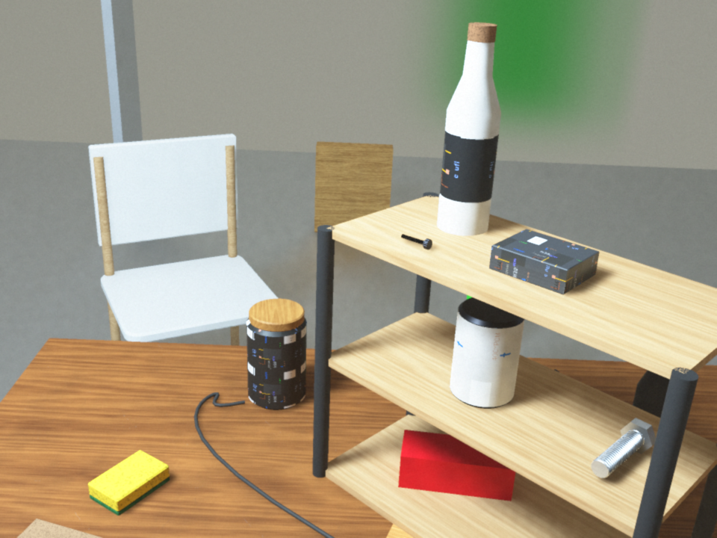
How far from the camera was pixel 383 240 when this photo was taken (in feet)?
2.891

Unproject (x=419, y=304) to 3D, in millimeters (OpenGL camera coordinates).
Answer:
(85, -49, -1092)

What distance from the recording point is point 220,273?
2368 millimetres

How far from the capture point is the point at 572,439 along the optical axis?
84.1 cm

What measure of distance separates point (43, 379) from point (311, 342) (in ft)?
5.686

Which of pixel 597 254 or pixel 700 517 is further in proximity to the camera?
pixel 700 517

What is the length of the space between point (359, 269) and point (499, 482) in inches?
101.97

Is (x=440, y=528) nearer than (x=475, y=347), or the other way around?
(x=475, y=347)

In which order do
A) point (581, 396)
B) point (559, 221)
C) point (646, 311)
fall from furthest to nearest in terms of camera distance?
point (559, 221) > point (581, 396) > point (646, 311)

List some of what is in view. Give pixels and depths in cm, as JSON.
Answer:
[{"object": "jar", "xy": [276, 353], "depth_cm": 113.9}, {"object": "bottle", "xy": [471, 140], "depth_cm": 86.0}]

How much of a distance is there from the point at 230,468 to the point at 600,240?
330.4 centimetres

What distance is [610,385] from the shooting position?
1.289 meters

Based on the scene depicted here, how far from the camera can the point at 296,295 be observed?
10.805 feet

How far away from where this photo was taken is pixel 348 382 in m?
1.265

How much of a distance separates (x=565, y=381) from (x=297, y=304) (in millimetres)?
420

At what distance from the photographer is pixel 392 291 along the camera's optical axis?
336.4 centimetres

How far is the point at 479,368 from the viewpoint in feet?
2.837

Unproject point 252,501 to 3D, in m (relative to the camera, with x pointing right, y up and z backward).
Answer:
(-0.135, -0.296, -1.001)
